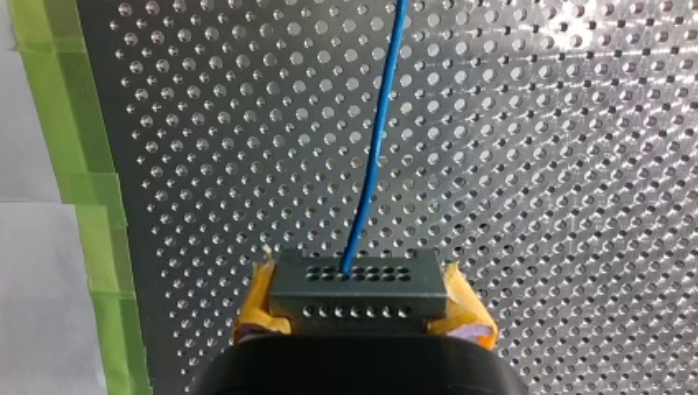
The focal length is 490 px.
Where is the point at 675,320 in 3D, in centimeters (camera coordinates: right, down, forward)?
(27.9, 9.4, 42.7)

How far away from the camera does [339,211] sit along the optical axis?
403mm

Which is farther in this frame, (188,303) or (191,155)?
(188,303)

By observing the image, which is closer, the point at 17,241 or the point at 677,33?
the point at 677,33

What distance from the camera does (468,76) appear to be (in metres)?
0.364

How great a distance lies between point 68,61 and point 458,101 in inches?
11.47

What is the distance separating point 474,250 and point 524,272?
0.152 ft

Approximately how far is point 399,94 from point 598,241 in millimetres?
202

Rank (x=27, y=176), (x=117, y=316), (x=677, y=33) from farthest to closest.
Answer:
(x=117, y=316) → (x=27, y=176) → (x=677, y=33)

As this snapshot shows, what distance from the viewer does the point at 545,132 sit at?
376 mm

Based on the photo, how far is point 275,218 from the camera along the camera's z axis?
1.333ft

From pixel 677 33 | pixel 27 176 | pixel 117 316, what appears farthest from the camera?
pixel 117 316

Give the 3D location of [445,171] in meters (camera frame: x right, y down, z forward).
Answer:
(0.074, -0.031, 0.389)

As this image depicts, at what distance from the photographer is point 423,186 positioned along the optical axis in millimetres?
394

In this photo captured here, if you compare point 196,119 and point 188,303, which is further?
point 188,303

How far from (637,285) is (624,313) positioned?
0.028 meters

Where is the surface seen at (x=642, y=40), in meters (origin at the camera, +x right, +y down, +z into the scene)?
(0.207, -0.121, 0.352)

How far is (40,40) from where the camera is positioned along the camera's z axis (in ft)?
1.196

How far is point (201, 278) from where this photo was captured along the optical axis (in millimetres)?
430

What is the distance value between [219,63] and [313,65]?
0.069 metres

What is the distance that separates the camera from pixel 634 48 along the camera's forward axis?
0.354 m

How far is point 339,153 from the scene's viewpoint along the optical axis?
1.268ft

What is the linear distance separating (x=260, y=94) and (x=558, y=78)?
0.220m
